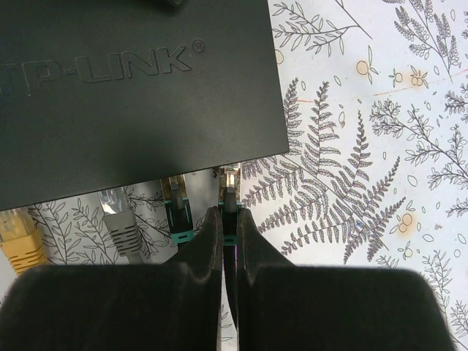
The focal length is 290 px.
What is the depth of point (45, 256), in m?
0.139
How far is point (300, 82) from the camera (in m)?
0.165
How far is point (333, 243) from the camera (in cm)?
18.3
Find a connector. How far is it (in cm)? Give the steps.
Location: (119, 215)
Edges: (109, 230), (136, 223)
Size in the image = √((136 - 109)² + (230 - 223)²) = 28 px
Real size ≈ 1.3 cm
Distance from the camera = focal length × real size / size in the image = 290 × 1.3 / 28 = 13.5 cm
